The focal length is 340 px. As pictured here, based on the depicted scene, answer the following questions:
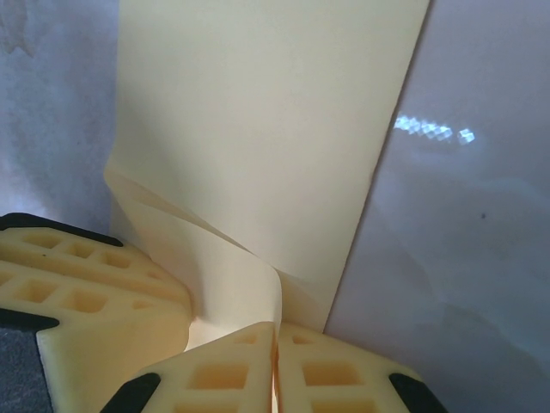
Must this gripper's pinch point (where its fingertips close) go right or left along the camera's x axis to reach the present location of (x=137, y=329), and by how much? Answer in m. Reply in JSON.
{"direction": "left", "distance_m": 0.038}

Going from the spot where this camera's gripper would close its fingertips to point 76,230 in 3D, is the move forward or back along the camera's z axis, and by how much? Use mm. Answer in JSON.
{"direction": "forward", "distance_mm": 32}

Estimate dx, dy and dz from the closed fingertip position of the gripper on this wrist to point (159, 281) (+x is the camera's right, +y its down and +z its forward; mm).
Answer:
(-39, -12, 18)

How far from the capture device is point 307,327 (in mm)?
85

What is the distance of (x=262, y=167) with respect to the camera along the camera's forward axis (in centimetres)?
8.6

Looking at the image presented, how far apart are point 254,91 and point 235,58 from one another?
1.1 cm

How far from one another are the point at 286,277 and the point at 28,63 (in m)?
0.157

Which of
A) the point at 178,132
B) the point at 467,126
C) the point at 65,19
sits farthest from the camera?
the point at 65,19

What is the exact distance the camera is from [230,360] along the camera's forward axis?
6.9 cm

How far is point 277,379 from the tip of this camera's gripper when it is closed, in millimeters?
19

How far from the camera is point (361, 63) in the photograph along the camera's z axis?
2.65 inches

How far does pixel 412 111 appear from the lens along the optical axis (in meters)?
0.063

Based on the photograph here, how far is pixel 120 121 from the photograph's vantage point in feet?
0.390

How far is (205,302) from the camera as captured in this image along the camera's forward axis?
11.0cm

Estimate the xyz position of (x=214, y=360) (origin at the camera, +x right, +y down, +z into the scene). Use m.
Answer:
(-0.013, 0.031, 0.070)

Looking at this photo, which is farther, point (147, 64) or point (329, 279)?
point (147, 64)

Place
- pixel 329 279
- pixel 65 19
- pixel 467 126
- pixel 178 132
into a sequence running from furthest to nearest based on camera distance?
pixel 65 19 → pixel 178 132 → pixel 329 279 → pixel 467 126

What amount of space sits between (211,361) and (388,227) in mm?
46

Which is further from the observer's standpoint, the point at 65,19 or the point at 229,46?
the point at 65,19

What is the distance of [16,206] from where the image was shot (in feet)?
0.642

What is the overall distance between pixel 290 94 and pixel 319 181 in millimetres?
21

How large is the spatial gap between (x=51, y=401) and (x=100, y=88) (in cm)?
10.1

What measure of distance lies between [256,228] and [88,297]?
0.052 metres

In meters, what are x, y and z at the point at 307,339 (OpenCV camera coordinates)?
(0.007, 0.030, 0.079)

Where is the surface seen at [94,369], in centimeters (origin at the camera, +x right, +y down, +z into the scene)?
(-4.4, 3.9, 8.2)

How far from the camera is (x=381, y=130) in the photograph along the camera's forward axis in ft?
0.221
